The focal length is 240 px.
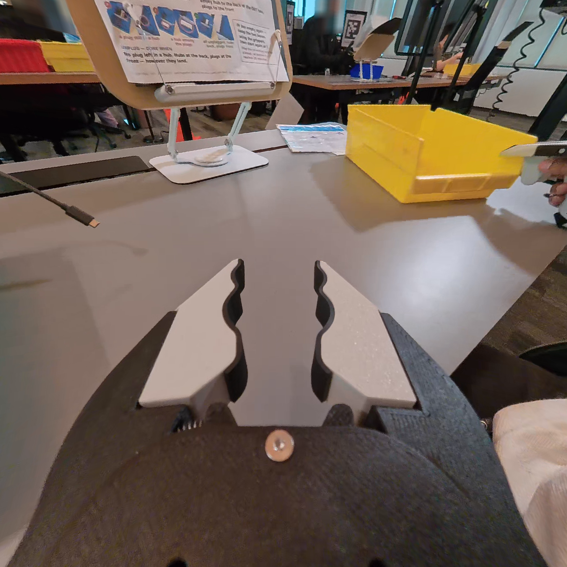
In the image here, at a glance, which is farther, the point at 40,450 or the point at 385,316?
the point at 40,450

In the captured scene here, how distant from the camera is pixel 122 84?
31.8cm

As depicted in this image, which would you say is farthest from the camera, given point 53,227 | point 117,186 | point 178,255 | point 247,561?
point 117,186

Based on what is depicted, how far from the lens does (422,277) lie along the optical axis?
0.287 meters

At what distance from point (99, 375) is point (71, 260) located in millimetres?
174

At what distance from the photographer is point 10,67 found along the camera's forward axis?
108.3 cm

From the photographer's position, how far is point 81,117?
1688 millimetres

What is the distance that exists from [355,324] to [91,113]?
2.572 m

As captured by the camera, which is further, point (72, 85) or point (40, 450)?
point (72, 85)

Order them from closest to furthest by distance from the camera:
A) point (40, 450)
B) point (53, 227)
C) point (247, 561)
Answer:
point (247, 561), point (40, 450), point (53, 227)

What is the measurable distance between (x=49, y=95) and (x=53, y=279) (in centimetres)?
168.9

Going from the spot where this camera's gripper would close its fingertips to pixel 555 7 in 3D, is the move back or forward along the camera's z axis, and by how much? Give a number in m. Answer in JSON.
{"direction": "forward", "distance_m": 1.009}

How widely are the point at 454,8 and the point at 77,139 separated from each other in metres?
5.666

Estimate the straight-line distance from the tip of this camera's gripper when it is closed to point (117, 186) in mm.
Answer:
438

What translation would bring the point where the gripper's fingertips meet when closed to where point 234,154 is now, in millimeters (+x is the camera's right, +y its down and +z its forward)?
(-116, -295, 417)

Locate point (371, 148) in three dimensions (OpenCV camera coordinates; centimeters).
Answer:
(17.5, -26.7, 47.2)

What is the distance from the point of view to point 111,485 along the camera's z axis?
0.146 feet

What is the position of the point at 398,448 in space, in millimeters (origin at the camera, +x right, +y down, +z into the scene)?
(24, 35, 50)

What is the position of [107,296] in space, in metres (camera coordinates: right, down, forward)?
(-0.183, 0.014, 0.246)

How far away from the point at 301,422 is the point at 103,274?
0.262m

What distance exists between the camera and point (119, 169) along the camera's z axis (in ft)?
1.591

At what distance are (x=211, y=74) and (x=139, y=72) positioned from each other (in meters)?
0.102

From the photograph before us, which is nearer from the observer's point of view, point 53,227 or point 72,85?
point 53,227

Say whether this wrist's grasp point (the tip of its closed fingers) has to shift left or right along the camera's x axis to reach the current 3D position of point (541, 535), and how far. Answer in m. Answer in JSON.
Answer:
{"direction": "right", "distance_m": 0.167}

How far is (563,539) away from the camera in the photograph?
0.469 feet

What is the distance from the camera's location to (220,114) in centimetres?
387.3

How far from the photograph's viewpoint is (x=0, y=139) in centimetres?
133.9
